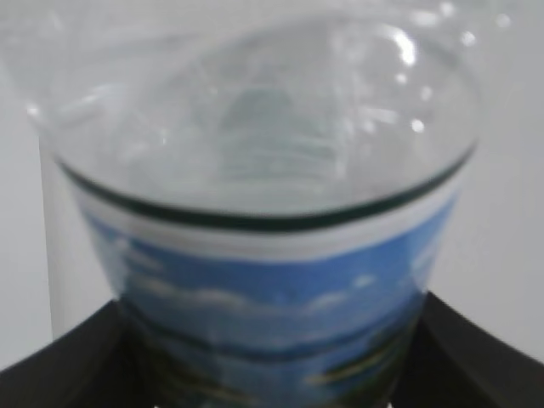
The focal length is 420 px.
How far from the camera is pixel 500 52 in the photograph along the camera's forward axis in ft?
1.14

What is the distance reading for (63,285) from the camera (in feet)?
1.32

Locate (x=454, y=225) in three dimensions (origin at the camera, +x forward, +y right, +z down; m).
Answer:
(0.351, 0.151, 0.031)

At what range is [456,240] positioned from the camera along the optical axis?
0.35 metres

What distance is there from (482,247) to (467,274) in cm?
2.5

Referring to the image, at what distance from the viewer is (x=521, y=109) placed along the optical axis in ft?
1.09

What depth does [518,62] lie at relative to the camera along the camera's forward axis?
339 mm

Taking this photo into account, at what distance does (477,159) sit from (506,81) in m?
0.07

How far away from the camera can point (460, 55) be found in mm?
367

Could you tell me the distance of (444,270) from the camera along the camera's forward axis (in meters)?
0.35

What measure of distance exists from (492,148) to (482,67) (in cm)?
7.0

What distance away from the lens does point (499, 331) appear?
0.34 m

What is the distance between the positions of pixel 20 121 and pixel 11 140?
0.03 metres

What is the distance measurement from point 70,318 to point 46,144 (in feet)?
0.55

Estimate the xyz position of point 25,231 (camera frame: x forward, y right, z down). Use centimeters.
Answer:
(38.3, -22.7, 3.9)

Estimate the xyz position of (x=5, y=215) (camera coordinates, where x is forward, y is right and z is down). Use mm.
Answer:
(362, -231, 23)

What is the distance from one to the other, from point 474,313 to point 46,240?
0.39 m

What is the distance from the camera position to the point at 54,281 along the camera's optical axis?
404 millimetres
